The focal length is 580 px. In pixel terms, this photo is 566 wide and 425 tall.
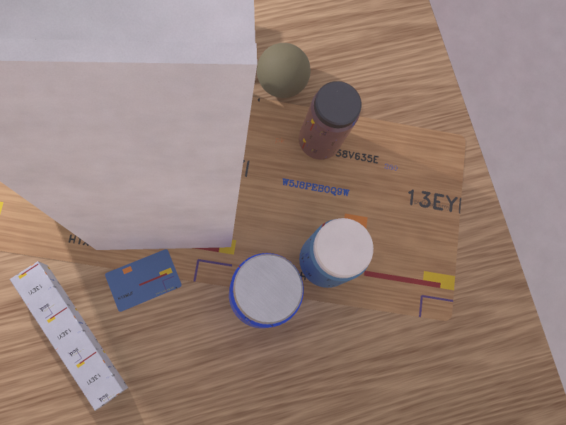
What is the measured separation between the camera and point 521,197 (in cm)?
168.7

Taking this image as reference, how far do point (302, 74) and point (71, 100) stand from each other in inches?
20.40

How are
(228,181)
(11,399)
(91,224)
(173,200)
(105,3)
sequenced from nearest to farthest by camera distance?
(105,3) < (228,181) < (173,200) < (91,224) < (11,399)

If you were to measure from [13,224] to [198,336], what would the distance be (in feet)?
0.923

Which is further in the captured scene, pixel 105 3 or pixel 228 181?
pixel 228 181

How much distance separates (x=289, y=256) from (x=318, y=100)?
217 millimetres

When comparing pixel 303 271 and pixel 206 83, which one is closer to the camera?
pixel 206 83

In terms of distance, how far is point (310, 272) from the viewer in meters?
0.722

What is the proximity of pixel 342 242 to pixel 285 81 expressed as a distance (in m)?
0.238

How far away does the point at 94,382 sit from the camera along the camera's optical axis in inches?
26.76

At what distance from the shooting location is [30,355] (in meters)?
0.719

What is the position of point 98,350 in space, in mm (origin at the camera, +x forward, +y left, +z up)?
(697, 223, -167)

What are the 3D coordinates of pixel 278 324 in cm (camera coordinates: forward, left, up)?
(67.6, 0.5, -13.1)

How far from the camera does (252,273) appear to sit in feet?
2.186

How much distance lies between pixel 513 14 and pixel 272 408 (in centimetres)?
157.2

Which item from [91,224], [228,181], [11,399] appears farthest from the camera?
[11,399]

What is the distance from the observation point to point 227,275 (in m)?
0.765

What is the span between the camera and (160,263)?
2.486 ft

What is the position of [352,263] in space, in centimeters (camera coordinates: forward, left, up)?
(66.7, -8.1, -5.8)

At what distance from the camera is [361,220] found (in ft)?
2.628

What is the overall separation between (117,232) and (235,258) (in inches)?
7.25

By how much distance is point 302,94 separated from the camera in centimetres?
83.2

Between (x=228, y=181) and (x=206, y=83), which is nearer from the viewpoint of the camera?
(x=206, y=83)
